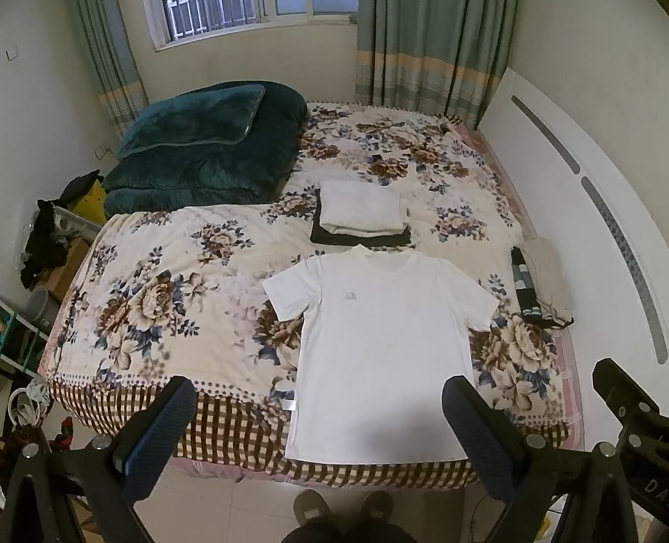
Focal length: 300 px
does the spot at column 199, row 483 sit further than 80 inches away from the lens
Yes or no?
No.
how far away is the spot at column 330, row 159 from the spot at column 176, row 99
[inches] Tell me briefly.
Approximately 32.4 inches.
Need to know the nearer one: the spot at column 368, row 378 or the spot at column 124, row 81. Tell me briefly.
I'd say the spot at column 368, row 378.
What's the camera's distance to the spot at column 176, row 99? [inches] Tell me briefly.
It's 43.2 inches away.
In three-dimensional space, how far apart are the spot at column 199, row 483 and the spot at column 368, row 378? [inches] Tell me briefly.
Estimated: 32.2 inches.
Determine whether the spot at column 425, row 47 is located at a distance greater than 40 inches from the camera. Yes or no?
Yes.
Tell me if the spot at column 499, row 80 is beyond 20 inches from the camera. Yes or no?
Yes.
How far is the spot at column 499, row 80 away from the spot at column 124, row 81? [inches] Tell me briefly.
Looks like 93.3 inches.
